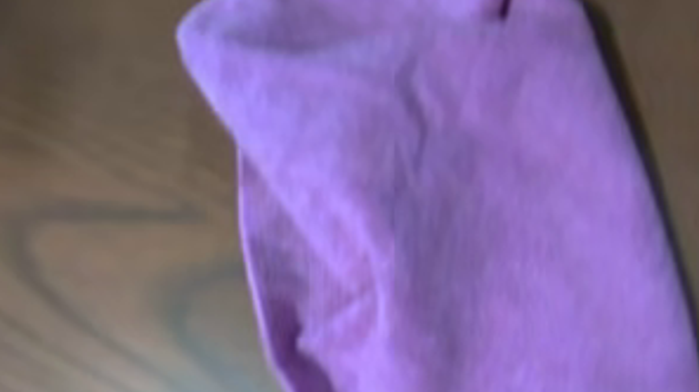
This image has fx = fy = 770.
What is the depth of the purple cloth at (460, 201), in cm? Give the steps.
Actual size ~ 16.7 cm
Opposite edges: (248, 271), (635, 145)
Size in pixels = sqrt((635 - 248)**2 + (271 - 145)**2) = 407 px
Depth = focal length * actual size / size in pixels = 770 * 16.7 / 407 = 31.6 cm
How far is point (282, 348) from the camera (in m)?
0.33
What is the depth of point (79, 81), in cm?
38.1
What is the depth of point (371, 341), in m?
0.31
